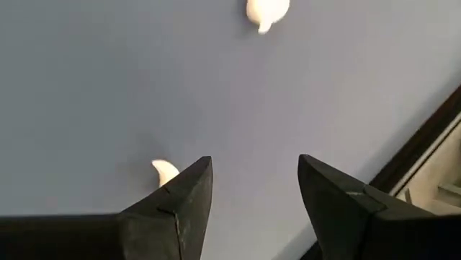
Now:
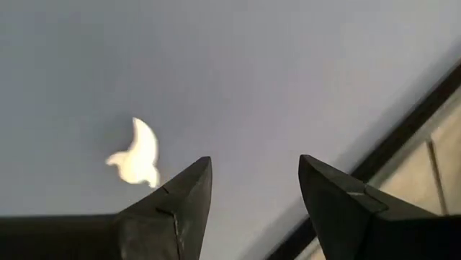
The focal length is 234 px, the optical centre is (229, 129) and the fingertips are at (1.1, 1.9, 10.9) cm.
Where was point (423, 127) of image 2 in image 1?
[410, 172]
